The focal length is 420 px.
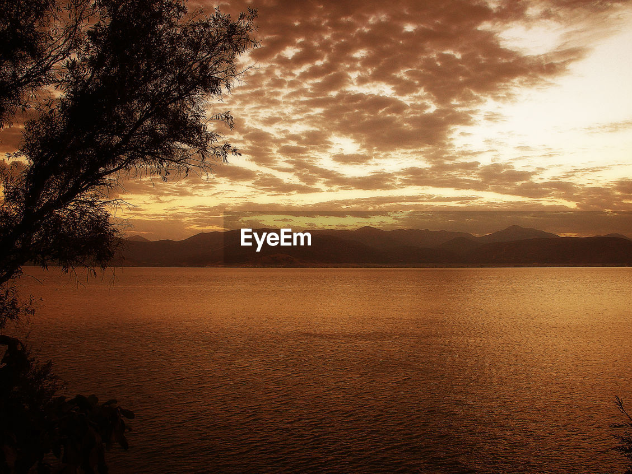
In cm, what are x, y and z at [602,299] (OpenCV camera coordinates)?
(4327, 943, 6221)

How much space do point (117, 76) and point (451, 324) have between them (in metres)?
33.6

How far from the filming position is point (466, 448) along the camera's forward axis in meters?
11.4

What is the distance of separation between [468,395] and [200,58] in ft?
49.3

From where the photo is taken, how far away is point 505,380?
1850cm

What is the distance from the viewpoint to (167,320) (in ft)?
133

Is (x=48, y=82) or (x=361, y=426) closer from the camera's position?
(x=48, y=82)

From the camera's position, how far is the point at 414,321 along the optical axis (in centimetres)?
3903

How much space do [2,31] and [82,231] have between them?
4597 mm

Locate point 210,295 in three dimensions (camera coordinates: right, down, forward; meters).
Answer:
(-17.71, 9.86, 71.82)

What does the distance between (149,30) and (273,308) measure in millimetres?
41828

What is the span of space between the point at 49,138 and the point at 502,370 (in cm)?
2051

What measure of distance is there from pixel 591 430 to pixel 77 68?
17422 mm

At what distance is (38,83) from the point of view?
1015cm

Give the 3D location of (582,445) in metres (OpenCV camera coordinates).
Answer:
(7.45, 5.82, 11.54)

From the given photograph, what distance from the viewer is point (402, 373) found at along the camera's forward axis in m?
19.4

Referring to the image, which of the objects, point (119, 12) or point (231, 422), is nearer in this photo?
point (119, 12)

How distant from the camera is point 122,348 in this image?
85.3ft

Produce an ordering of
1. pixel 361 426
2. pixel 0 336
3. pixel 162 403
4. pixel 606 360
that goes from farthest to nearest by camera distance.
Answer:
pixel 606 360, pixel 162 403, pixel 361 426, pixel 0 336

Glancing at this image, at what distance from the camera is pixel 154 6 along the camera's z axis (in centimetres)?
1084

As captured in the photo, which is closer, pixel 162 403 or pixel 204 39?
pixel 204 39

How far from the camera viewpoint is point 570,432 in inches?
490

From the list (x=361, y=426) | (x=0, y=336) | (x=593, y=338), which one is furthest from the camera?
(x=593, y=338)
